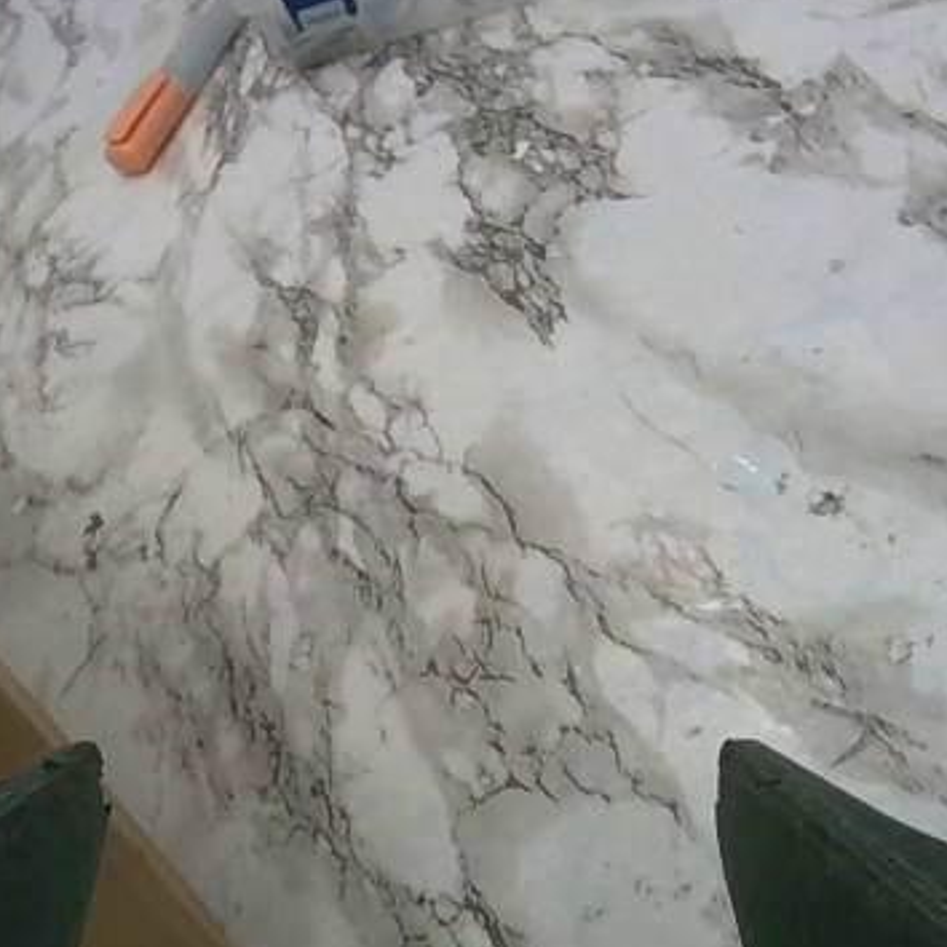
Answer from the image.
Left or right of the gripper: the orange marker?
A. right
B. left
B.
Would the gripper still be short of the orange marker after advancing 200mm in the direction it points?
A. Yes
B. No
A.
